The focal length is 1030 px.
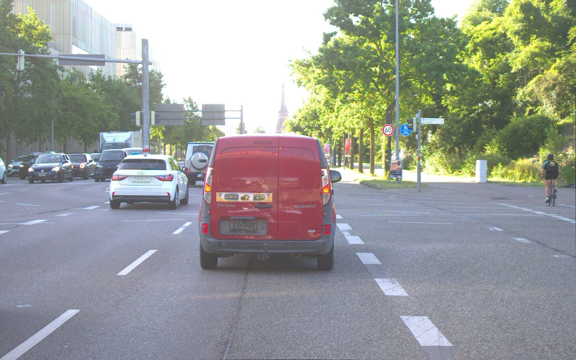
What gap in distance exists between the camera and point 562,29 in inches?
2628

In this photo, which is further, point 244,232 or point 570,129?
point 570,129

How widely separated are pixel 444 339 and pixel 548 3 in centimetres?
6086

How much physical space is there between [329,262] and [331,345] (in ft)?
15.0

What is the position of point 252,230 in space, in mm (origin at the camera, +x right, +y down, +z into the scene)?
(-407, 653, 12427)

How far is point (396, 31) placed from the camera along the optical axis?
51.5 meters

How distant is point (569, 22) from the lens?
2574 inches

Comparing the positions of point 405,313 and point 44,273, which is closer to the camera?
point 405,313

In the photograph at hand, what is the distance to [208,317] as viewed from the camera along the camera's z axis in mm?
9485

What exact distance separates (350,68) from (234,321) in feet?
165

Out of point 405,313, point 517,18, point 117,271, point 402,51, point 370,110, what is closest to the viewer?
point 405,313

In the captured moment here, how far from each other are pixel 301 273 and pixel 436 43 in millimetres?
40074

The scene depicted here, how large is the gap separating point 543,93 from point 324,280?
52.0 metres

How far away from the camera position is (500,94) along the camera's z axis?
230 ft

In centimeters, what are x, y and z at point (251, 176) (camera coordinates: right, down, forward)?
(-42, 1, 1243)

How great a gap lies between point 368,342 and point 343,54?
47.3 m

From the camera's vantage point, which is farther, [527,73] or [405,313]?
[527,73]

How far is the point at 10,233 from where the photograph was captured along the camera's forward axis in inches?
698

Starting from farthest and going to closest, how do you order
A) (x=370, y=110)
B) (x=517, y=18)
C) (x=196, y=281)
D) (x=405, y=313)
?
1. (x=517, y=18)
2. (x=370, y=110)
3. (x=196, y=281)
4. (x=405, y=313)

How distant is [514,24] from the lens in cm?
6906

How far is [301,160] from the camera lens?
1247 centimetres

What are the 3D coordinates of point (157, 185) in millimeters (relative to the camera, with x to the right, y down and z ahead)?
(-3194, 218, 25516)

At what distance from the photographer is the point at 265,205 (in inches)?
488
